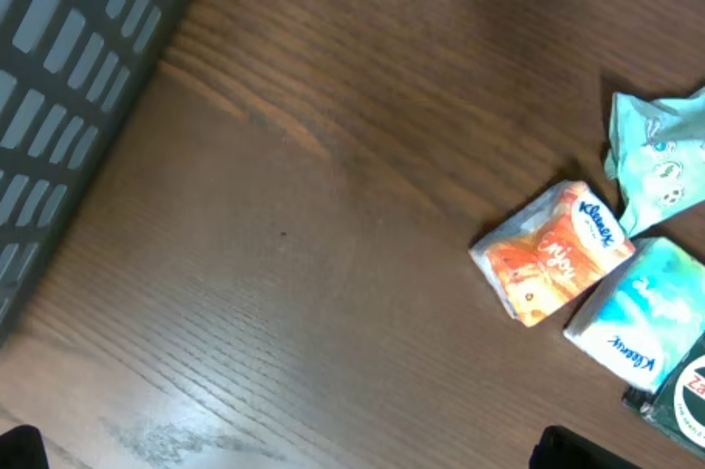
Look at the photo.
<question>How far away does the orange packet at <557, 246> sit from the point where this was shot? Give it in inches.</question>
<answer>~10.7 inches</answer>
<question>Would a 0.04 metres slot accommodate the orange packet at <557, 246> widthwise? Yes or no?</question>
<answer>No</answer>
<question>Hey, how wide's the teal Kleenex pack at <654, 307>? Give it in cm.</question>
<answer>~7.5 centimetres</answer>
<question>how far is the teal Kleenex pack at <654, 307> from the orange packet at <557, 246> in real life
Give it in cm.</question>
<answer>~6.4 centimetres</answer>
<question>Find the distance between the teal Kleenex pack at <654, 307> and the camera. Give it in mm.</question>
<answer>~272 millimetres</answer>
